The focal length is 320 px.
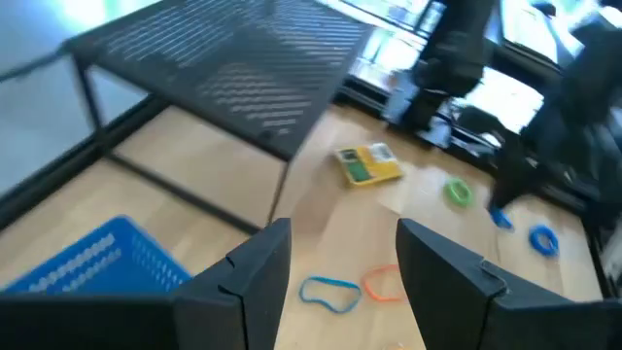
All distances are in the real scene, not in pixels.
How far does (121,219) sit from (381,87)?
0.516 meters

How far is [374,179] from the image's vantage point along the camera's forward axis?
0.478 meters

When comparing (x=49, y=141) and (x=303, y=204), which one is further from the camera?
(x=49, y=141)

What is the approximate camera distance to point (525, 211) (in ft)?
1.783

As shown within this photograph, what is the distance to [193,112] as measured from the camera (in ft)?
0.891

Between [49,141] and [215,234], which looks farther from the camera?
[49,141]

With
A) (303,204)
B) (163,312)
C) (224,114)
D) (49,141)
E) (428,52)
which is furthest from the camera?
(49,141)

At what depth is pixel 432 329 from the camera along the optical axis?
79 mm

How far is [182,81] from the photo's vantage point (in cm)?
28.6

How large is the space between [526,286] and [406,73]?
71.0 cm

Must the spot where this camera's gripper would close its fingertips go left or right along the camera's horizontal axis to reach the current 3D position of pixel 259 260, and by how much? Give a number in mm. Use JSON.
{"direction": "left", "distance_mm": 23}

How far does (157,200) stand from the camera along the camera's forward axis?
0.372m

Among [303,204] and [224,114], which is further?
[303,204]

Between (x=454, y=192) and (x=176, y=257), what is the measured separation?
0.423m

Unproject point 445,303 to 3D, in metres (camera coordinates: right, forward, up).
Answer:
(0.031, 0.073, -0.029)

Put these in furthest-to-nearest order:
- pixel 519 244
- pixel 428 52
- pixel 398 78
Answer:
pixel 398 78
pixel 428 52
pixel 519 244

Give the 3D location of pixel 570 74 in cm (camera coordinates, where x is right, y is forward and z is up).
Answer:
(25.3, 30.7, 10.2)

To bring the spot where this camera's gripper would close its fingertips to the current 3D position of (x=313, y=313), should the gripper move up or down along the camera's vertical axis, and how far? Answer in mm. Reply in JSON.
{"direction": "down", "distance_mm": 128}

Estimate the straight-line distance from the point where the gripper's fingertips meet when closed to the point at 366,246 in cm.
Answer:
31.6

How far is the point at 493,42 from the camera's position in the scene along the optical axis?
32.14 inches

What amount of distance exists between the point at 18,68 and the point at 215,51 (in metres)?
1.819

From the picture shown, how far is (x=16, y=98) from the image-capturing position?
1402 mm

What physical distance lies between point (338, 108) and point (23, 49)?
1.918 meters

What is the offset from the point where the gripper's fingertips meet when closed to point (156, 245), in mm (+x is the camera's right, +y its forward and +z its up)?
(-152, 172, -42)

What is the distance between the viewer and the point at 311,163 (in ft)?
1.562

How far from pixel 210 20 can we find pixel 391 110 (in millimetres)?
351

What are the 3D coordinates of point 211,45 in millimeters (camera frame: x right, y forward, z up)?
(-110, 335, 142)
